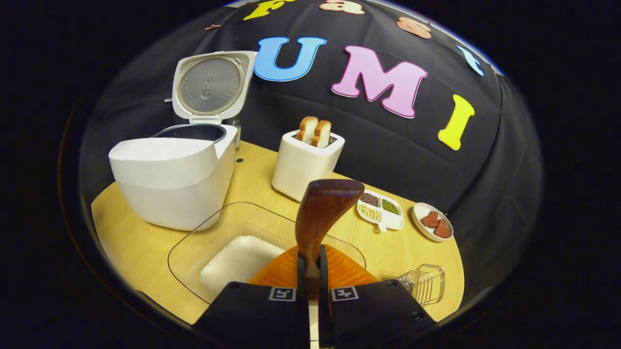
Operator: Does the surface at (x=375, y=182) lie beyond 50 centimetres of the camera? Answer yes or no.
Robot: yes
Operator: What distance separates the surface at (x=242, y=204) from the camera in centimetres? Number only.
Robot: 33.4
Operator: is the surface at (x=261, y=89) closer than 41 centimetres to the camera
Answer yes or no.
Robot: no
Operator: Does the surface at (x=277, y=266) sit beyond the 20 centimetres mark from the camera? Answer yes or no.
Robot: no
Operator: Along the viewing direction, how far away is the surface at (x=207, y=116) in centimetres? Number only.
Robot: 32.7
